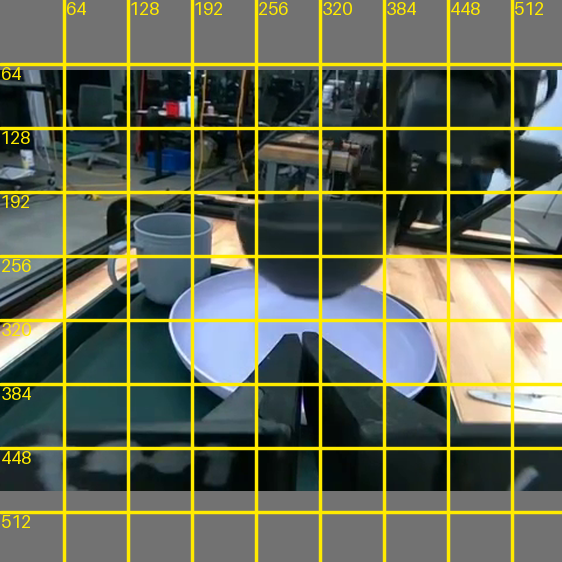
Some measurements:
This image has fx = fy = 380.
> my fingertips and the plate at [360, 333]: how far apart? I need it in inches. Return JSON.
{"result_in": 13}
